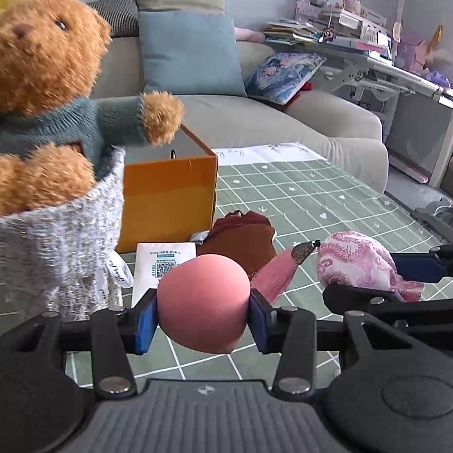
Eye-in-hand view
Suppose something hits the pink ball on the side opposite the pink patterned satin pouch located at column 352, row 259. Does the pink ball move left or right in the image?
right

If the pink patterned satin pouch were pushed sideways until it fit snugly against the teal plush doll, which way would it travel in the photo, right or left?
left

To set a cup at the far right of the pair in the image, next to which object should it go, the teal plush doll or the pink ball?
the pink ball

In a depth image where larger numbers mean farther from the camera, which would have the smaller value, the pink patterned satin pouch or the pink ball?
the pink ball

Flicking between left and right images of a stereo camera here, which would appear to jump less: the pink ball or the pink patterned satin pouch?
the pink patterned satin pouch

